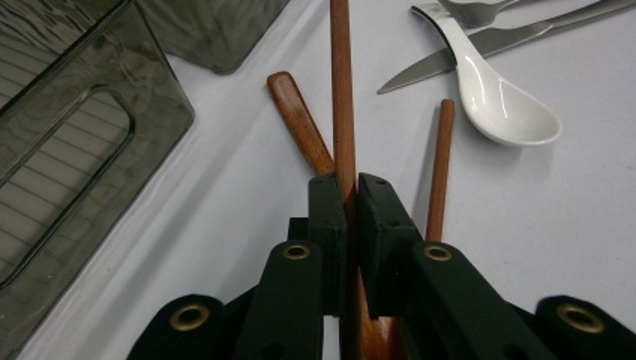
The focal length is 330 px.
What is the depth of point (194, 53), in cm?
19.6
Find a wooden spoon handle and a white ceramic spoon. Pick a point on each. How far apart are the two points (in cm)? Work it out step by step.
Wooden spoon handle: pixel (281, 84), depth ≈ 19.3 cm
White ceramic spoon: pixel (509, 116), depth ≈ 17.7 cm
Gap across the image ≈ 12.8 cm
Depth gap = 19.3 − 17.7 = 1.6 cm
Straight-line distance = √(gap across the image² + depth gap²) = √(12.8² + 1.6²) = 12.9 cm
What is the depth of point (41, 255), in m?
0.13
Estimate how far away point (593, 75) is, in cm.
20.5
